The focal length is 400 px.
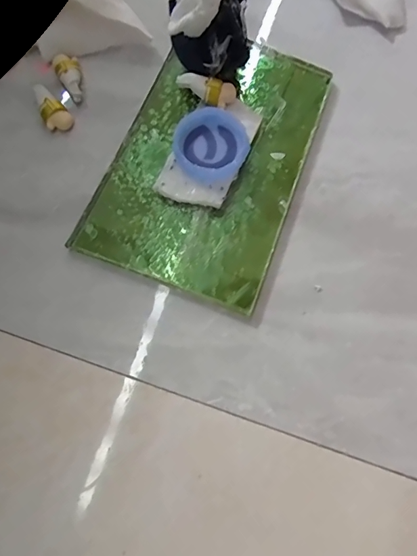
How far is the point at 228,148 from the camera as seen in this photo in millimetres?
146

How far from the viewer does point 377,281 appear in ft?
0.468

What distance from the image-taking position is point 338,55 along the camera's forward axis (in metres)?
0.164

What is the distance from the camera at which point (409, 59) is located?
0.164m

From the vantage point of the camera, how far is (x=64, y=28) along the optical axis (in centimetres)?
16.0

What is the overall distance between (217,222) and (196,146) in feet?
0.097

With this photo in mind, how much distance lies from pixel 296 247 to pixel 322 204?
2.0 cm

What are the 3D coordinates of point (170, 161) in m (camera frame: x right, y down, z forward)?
(-0.014, -0.042, 0.145)

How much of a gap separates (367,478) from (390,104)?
13.9 cm

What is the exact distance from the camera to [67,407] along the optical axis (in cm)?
13.2

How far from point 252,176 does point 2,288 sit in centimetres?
9.9

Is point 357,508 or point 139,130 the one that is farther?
point 139,130

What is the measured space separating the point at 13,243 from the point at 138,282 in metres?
0.049

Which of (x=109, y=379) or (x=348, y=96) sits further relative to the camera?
(x=348, y=96)

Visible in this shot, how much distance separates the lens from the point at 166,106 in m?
0.153

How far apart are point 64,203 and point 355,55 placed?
131mm

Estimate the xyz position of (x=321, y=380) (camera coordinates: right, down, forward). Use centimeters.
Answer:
(3.8, 3.5, 13.5)

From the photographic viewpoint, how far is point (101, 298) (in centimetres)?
14.2

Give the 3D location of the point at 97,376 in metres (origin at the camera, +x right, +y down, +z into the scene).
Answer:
(-0.037, 0.033, 0.135)

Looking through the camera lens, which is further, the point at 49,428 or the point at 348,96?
the point at 348,96

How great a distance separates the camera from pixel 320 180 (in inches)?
5.96
